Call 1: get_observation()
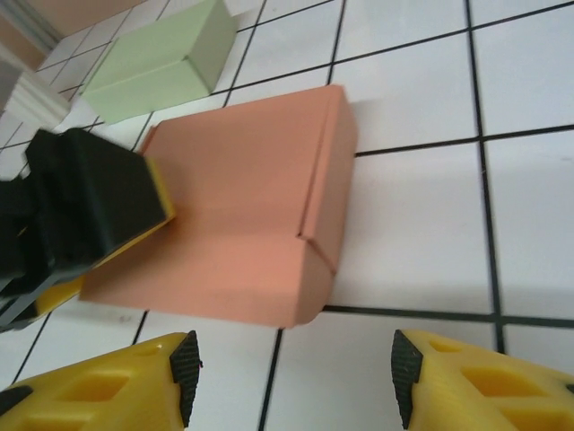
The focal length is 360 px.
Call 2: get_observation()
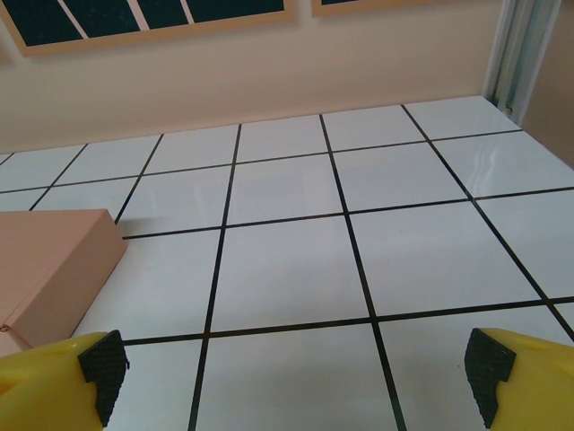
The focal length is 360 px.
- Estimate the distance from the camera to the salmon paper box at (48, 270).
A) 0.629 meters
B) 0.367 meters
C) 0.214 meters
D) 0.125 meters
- C
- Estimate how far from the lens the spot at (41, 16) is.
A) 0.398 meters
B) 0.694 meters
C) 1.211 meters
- A
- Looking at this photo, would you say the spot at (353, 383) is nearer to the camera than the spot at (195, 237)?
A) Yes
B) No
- A
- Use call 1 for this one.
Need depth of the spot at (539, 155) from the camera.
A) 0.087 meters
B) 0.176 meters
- B
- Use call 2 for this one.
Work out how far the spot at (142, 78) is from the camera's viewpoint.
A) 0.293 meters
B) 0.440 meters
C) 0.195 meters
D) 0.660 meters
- B
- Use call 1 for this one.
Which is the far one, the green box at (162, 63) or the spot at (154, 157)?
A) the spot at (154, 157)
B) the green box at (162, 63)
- B
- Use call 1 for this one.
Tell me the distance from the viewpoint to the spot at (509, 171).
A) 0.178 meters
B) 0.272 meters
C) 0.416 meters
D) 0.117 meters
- A
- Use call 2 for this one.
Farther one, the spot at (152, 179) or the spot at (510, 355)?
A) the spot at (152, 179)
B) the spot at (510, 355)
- A
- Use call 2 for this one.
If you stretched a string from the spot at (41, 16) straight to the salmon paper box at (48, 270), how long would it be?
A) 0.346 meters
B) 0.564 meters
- A
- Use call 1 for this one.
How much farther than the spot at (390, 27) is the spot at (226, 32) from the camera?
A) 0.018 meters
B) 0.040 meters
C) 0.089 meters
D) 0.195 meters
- C
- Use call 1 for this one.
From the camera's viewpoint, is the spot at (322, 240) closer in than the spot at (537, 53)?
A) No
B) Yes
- B
